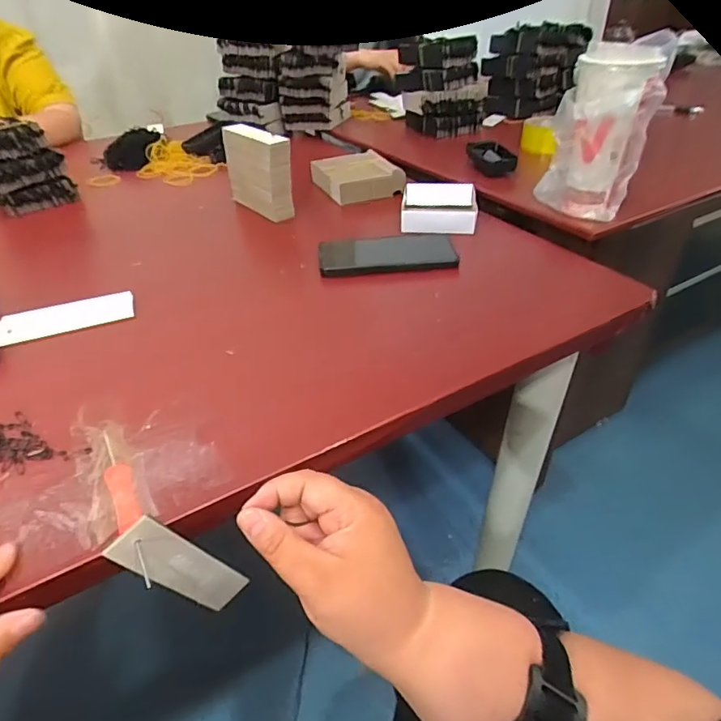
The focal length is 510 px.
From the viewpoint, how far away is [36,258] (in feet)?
2.800

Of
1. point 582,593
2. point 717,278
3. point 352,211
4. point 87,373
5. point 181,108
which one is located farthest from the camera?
point 181,108

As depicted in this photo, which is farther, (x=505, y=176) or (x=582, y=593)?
(x=582, y=593)

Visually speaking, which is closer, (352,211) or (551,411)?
(551,411)

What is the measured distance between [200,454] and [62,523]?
0.096 m

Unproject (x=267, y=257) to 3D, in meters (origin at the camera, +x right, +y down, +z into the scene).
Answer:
(-0.154, -0.172, 0.844)

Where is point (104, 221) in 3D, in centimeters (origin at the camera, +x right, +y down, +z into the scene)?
(-45.0, -24.5, 89.4)

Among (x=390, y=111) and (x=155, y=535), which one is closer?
(x=155, y=535)

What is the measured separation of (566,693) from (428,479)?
3.170ft

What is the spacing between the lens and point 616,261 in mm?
1061

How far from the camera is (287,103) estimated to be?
3.293 ft

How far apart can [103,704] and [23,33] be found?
1353 millimetres

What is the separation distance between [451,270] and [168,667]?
844mm

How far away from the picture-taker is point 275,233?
82.9 cm

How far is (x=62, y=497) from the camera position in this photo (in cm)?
35.1

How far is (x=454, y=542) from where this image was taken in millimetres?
1152

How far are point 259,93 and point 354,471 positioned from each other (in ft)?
2.925

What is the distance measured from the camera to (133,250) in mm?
906

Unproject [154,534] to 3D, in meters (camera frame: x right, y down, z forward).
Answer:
(-0.131, 0.110, 0.322)

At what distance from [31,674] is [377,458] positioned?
818 mm

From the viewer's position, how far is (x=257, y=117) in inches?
39.33

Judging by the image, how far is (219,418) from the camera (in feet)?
1.354

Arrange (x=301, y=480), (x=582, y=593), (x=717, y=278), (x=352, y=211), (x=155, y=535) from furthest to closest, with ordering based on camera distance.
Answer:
1. (x=717, y=278)
2. (x=582, y=593)
3. (x=352, y=211)
4. (x=155, y=535)
5. (x=301, y=480)
